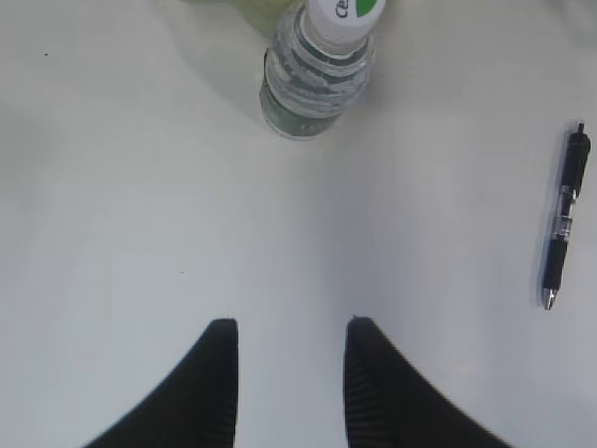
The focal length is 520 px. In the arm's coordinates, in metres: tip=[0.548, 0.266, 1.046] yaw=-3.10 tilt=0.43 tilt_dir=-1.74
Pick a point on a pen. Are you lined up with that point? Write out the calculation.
Pen: at (578, 140)
Where the gripper would land: (252, 286)
Error right in the picture: about 0.252 m
Error up in the picture: about 0.114 m
Picture right, in the arm's axes = (cos(yaw), sin(yaw)) = (cos(-3.10), sin(-3.10)) = (-0.999, -0.042)
Picture up, in the arm's axes = (-sin(yaw), cos(yaw)) = (0.042, -0.999)
Move = error right * picture right + error up * picture up = 0.252 * (-0.999, -0.042) + 0.114 * (0.042, -0.999) = (-0.247, -0.124) m
Target = tip + move = (0.548, 0.266) + (-0.247, -0.124) = (0.301, 0.142) m
Length of the move = sqrt((-0.247)^2 + (-0.124)^2) = 0.276 m
Lined up (within 0.02 m)? 0.276 >= 0.02, so no
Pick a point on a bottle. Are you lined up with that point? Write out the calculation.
Bottle: at (320, 52)
Where the gripper would land: (252, 286)
Error right in the picture: about 0.026 m
Error up in the picture: about 0.123 m
Picture right, in the arm's axes = (cos(yaw), sin(yaw)) = (cos(-3.10), sin(-3.10)) = (-0.999, -0.042)
Picture up, in the arm's axes = (-sin(yaw), cos(yaw)) = (0.042, -0.999)
Move = error right * picture right + error up * picture up = 0.026 * (-0.999, -0.042) + 0.123 * (0.042, -0.999) = (-0.021, -0.124) m
Target = tip + move = (0.548, 0.266) + (-0.021, -0.124) = (0.527, 0.142) m
Length of the move = sqrt((-0.021)^2 + (-0.124)^2) = 0.126 m
Lined up (within 0.02 m)? 0.126 >= 0.02, so no
